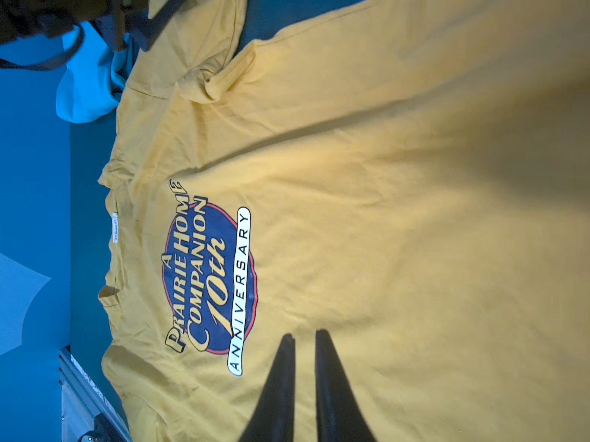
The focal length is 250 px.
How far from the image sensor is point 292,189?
21.4 centimetres

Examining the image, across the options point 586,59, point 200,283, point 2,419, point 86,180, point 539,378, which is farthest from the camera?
point 2,419

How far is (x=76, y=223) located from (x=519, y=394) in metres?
0.66

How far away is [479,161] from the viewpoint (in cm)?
14.3

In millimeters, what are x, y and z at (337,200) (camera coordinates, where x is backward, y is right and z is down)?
(-193, 33, -15)

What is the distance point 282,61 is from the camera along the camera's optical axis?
0.21 m

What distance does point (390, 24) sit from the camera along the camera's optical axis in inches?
6.40

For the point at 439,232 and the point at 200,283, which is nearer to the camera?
the point at 439,232

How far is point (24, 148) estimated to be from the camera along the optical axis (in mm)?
462

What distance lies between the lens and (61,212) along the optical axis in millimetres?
518

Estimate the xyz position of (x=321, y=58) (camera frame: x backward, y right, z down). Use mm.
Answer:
(-190, 21, -120)

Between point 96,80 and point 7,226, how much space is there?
359mm

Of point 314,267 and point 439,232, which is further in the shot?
point 314,267

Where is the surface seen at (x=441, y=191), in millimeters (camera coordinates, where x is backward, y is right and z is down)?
(-155, 92, -17)

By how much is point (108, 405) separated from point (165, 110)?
0.49m

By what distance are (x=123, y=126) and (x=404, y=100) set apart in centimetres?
37.3

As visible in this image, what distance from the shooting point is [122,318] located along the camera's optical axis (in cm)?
39.6

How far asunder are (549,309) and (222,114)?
0.28 meters

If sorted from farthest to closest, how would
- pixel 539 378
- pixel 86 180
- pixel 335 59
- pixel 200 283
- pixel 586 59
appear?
pixel 86 180, pixel 200 283, pixel 335 59, pixel 539 378, pixel 586 59

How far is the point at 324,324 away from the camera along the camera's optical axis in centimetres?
20.8

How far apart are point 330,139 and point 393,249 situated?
0.09 metres

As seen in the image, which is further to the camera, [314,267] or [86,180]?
[86,180]

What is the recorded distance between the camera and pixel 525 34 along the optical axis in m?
0.13
